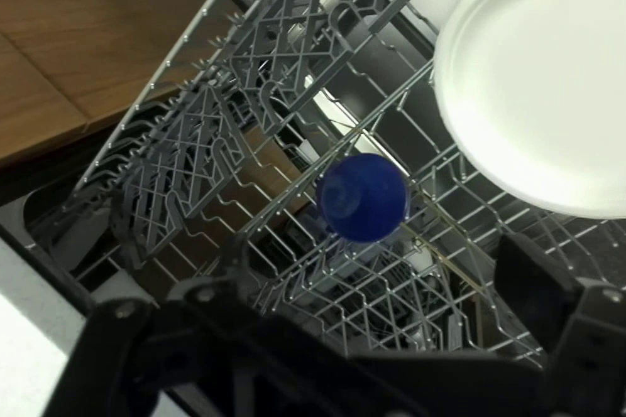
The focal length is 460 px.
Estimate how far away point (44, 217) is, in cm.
42.2
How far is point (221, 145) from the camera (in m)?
0.377
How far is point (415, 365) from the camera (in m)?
0.093
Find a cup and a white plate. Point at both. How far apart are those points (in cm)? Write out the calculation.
Cup: at (362, 198), depth ≈ 40.7 cm
White plate: at (559, 90), depth ≈ 29.8 cm
Gap in the image plane ≈ 12.9 cm
Depth gap = 40.7 - 29.8 = 10.9 cm
Straight-line distance = sqrt(gap in the image plane^2 + depth gap^2) = sqrt(12.9^2 + 10.9^2) = 16.9 cm
